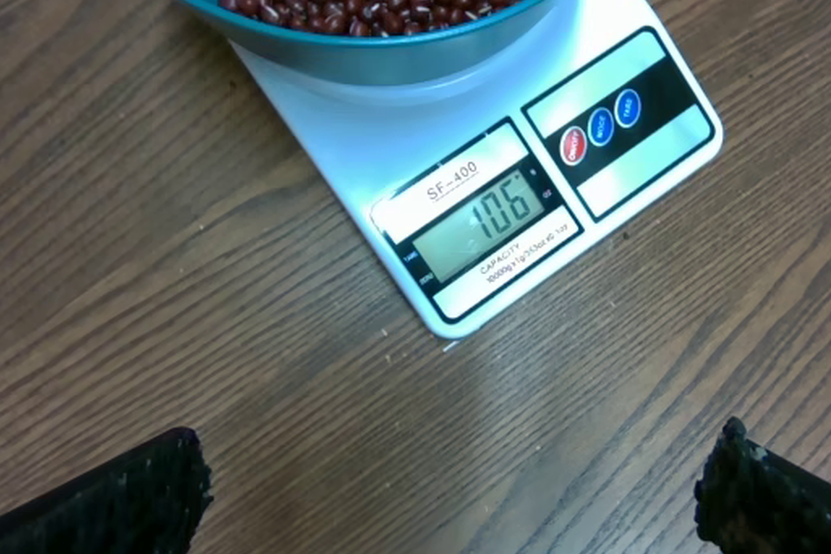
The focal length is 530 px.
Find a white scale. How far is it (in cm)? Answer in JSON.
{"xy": [490, 166], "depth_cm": 20.9}
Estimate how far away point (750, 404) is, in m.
0.230
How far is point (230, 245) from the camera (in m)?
0.217
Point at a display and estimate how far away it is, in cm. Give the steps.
Pixel: (493, 214)
Opposite edges: (426, 261), (531, 189)
Size in the image = √((531 - 426)² + (261 - 189)²) = 127 px
Physical size ≈ 5.1 cm
Depth = focal length · physical size / size in the image = 530 · 5.1 / 127 = 21.3 cm
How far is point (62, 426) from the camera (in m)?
0.206
